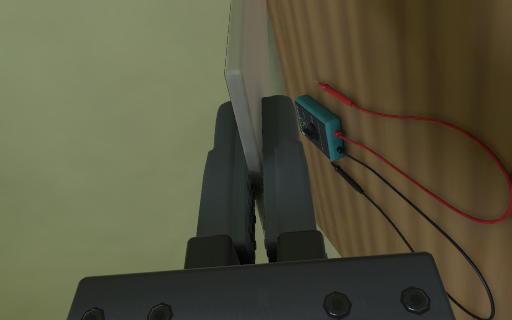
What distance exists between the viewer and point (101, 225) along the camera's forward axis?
0.779 meters

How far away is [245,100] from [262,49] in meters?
0.087

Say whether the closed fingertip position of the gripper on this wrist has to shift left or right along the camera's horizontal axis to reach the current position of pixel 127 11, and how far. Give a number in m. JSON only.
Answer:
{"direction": "left", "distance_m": 0.213}

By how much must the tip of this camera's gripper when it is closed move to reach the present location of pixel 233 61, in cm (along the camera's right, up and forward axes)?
(-0.6, 0.6, -4.8)

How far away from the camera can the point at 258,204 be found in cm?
11.5

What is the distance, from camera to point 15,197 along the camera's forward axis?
0.696 metres

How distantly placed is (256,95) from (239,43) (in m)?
0.024

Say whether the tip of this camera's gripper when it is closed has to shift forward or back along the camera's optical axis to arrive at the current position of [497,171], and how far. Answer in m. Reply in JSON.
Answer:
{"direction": "forward", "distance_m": 0.155}

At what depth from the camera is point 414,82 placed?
1.120 ft

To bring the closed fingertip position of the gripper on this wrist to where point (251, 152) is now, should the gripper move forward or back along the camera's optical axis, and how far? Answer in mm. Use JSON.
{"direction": "back", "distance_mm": 32}

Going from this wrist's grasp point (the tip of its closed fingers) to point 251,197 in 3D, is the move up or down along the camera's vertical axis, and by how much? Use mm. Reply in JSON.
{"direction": "down", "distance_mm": 26}

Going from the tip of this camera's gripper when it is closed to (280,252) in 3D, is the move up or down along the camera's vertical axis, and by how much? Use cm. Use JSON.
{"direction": "down", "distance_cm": 3.6}

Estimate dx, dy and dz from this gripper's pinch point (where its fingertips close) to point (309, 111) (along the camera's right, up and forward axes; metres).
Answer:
(0.082, 0.060, 0.442)

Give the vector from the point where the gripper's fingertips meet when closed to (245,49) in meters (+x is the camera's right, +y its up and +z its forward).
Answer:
(-0.003, 0.012, -0.039)

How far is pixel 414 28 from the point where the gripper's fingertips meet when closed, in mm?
248

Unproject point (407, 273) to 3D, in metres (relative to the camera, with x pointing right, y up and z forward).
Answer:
(0.027, -0.020, 0.065)

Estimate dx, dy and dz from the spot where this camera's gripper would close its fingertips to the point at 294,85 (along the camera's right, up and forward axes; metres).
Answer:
(0.070, 0.121, 0.545)

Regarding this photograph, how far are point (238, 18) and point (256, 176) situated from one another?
0.042m

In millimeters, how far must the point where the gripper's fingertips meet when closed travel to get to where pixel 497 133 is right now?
227

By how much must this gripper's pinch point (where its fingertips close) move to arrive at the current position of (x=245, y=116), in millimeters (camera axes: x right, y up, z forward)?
(-3, -5, -41)
